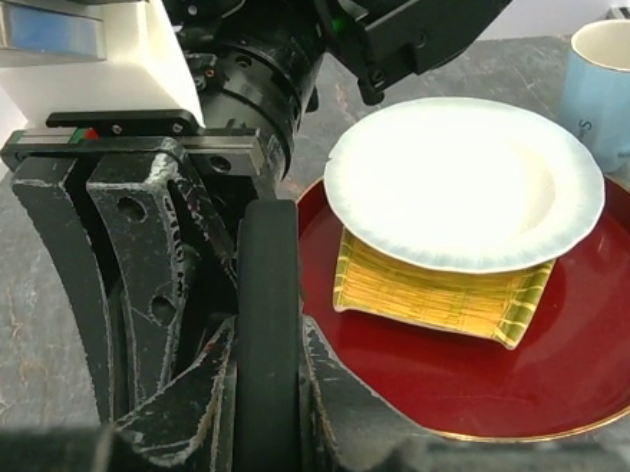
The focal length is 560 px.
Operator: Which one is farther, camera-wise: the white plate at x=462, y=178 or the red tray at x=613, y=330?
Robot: the white plate
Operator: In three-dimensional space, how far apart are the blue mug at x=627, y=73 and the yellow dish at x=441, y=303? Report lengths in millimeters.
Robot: 227 millimeters
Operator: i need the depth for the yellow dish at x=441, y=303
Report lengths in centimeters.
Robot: 40.0 centimeters
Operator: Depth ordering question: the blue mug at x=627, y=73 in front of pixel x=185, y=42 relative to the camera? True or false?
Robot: false
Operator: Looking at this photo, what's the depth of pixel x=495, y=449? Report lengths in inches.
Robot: 1.3 inches
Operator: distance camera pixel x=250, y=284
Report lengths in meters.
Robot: 0.116 meters
